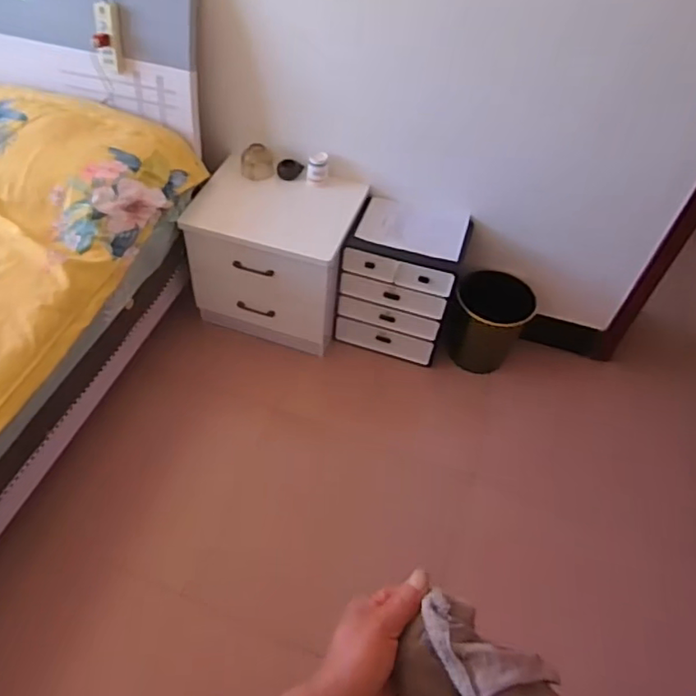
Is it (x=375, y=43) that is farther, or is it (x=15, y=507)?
(x=375, y=43)

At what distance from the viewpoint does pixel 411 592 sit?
456 millimetres

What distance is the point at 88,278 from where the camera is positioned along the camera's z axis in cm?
136.0

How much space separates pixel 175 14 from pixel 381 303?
0.980m

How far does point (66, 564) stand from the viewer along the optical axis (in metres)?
1.368

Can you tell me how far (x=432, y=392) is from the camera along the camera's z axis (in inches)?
82.78

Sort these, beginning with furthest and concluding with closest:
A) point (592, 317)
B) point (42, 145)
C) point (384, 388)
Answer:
point (384, 388)
point (592, 317)
point (42, 145)

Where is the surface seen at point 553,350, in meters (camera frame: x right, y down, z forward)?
(0.675, 0.008, 2.009)

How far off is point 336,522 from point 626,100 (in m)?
1.406

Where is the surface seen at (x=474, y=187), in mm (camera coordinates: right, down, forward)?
(362, -468, 1731)

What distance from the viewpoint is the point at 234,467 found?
173.5 centimetres

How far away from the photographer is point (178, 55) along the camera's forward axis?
1526mm

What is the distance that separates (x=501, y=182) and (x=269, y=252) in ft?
2.273

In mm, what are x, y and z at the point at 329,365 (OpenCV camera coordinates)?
(-72, 60, 2010)

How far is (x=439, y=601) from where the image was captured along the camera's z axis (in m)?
0.446

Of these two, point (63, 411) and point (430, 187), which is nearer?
point (63, 411)

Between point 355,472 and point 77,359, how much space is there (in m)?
1.108

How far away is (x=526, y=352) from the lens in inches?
79.60

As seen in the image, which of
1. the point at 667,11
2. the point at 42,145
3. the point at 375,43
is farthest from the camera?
the point at 375,43

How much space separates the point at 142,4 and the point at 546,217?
126.3cm

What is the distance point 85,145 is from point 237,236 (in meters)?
0.483

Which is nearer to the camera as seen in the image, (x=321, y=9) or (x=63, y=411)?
(x=63, y=411)

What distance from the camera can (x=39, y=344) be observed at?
1233 mm
